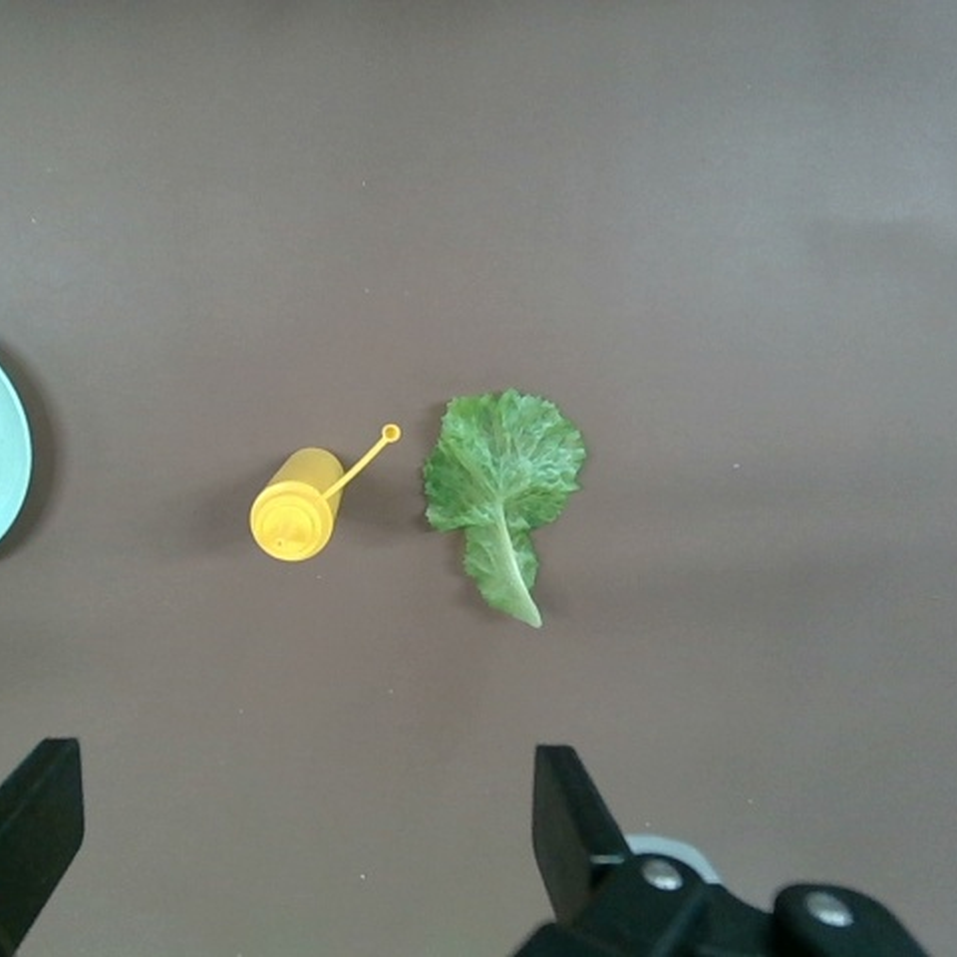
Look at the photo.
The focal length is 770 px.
**If this photo were rotated 90 degrees clockwise, would the green lettuce leaf at (501, 469) be above or below the yellow squeeze bottle at (292, 513)?**
below

**Would the yellow squeeze bottle at (292, 513) have to move leftward in the image to sit directly above or below the green lettuce leaf at (501, 469)?**
no

